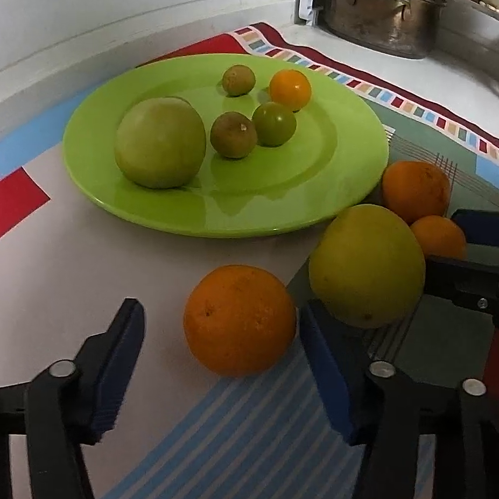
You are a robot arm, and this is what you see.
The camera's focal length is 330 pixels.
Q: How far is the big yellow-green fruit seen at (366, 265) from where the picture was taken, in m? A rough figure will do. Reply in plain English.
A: Seen from the camera, the big yellow-green fruit seen at (366, 265) lies at a depth of 0.11m.
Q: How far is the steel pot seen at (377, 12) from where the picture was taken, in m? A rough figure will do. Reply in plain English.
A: Seen from the camera, the steel pot seen at (377, 12) lies at a depth of 0.35m.
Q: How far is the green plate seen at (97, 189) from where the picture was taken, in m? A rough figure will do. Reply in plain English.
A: Seen from the camera, the green plate seen at (97, 189) lies at a depth of 0.16m.
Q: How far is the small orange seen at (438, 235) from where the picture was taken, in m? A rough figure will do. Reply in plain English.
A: Seen from the camera, the small orange seen at (438, 235) lies at a depth of 0.13m.
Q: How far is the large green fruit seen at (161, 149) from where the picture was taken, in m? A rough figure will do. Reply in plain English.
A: Seen from the camera, the large green fruit seen at (161, 149) lies at a depth of 0.16m.
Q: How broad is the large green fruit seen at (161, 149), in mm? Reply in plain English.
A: The breadth of the large green fruit seen at (161, 149) is about 48mm.
